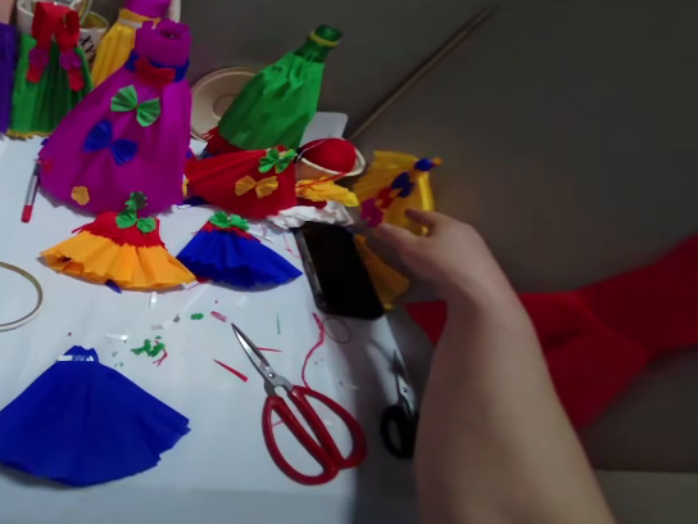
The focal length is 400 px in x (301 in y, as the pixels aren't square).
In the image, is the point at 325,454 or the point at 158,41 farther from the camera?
the point at 325,454

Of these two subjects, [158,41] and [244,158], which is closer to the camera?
[158,41]

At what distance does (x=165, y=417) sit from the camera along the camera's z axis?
28.9 cm

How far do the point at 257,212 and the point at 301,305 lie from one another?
156 millimetres

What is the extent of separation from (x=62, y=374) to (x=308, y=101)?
42.8 cm

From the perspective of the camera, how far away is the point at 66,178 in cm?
32.9

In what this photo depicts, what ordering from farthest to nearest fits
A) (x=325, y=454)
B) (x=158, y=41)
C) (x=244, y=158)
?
1. (x=244, y=158)
2. (x=325, y=454)
3. (x=158, y=41)

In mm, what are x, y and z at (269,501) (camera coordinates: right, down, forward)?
(-56, 237, 323)

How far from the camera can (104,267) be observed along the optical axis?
1.042ft

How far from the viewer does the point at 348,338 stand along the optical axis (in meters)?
0.492

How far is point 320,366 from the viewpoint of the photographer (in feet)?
1.449

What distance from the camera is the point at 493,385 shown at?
35.5 cm

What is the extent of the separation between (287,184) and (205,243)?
15.1 cm

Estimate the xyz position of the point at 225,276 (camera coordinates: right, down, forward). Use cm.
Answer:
(-11.2, 2.1, 40.4)

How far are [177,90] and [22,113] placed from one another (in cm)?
20.1

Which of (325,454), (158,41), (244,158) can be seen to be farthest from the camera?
(244,158)

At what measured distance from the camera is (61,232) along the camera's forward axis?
32.8 cm

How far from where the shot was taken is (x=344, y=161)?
1.937 feet

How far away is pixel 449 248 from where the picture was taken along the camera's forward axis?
414 mm

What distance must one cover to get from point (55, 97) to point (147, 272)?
0.963 ft

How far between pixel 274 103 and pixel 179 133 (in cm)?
13.2

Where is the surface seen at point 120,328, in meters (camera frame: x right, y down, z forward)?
(-0.182, 0.082, 0.315)
